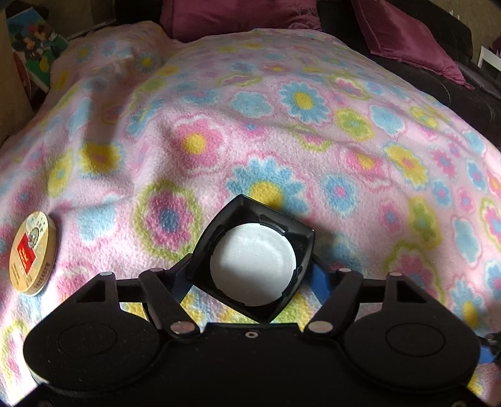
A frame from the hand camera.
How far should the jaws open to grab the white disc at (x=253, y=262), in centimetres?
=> 4.5
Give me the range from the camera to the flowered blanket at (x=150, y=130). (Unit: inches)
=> 7.5
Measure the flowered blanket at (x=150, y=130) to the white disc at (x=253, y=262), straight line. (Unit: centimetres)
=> 15.0
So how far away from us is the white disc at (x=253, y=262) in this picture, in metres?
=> 0.126
